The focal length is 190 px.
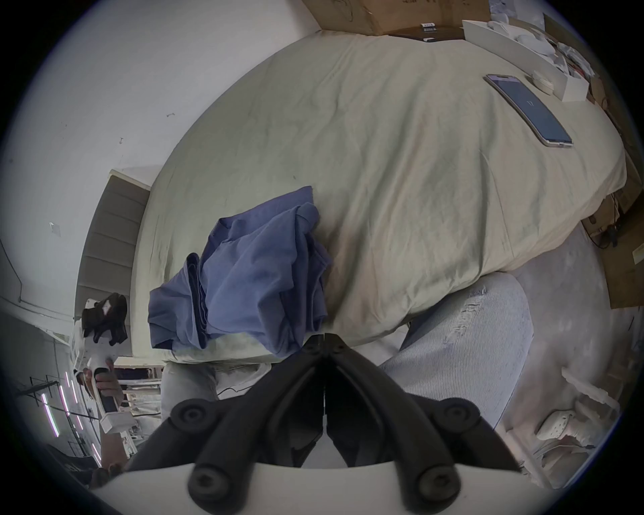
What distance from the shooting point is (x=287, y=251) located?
0.150 metres

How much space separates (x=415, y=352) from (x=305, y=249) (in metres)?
0.129

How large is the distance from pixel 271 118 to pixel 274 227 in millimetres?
298

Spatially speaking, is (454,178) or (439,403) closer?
(439,403)

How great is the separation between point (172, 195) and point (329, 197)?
60.4 centimetres

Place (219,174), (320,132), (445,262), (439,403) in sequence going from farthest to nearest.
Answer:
(219,174) > (320,132) > (445,262) > (439,403)

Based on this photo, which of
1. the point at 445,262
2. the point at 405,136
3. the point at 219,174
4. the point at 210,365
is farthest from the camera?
the point at 210,365

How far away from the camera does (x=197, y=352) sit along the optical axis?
0.834 ft

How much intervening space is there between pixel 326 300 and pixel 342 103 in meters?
0.282

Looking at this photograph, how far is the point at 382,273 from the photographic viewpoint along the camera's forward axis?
15.8 cm

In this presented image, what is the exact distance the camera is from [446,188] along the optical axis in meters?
0.143

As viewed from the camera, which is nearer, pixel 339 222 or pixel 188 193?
pixel 339 222

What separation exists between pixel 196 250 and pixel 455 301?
39.6 centimetres

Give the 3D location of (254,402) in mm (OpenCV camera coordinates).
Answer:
(-24, 50, 51)

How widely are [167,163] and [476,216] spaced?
133.0cm

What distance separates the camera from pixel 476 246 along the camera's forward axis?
0.124 meters

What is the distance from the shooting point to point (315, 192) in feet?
0.686

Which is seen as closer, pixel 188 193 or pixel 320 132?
pixel 320 132

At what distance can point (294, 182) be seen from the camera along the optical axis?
0.227 m

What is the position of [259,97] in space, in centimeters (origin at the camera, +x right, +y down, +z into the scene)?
(-17.2, -43.9, 38.0)

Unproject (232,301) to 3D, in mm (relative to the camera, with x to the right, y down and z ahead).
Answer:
(-78, 38, 152)

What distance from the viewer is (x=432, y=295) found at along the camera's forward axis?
14.1 centimetres

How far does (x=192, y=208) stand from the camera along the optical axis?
0.364 metres
